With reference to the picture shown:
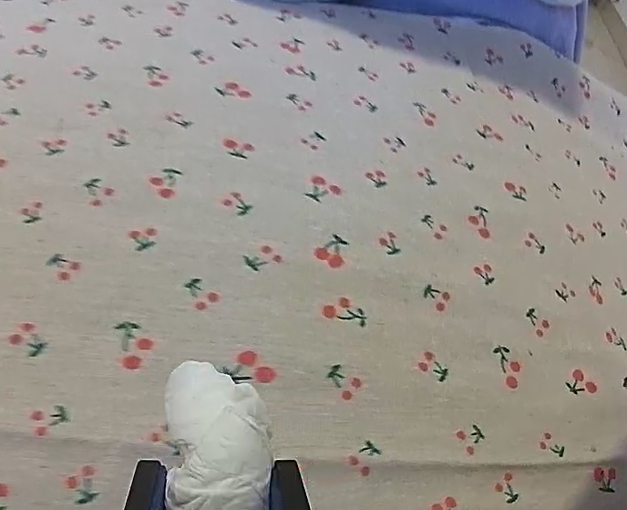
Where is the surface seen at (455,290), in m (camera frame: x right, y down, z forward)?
(0.062, 0.014, 0.242)

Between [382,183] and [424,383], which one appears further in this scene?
[382,183]

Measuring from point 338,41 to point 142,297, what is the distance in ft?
0.74

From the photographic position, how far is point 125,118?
255 mm

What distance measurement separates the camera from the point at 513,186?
0.986ft

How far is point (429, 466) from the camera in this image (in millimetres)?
188

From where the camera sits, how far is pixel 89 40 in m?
0.29

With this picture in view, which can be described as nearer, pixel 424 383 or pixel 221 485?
pixel 221 485

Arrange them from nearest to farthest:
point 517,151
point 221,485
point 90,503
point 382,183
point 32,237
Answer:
point 221,485
point 90,503
point 32,237
point 382,183
point 517,151

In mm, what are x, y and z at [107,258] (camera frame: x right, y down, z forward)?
(-78, 0, 204)

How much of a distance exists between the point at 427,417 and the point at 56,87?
233 mm

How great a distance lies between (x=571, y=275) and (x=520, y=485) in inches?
4.85

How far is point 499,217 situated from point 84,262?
0.660 ft

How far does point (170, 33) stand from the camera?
309 millimetres

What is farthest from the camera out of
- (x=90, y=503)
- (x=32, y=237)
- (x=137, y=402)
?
(x=32, y=237)

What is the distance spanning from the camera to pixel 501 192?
294mm

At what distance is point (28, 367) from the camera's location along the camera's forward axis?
6.66 inches

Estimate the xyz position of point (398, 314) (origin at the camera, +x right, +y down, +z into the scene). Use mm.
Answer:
(35, 23, 225)

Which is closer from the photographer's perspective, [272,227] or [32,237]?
[32,237]

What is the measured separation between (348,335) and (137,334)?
0.258 ft

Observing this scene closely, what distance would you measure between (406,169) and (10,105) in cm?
20.1

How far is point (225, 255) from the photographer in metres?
0.22

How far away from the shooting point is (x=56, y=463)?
0.15 m
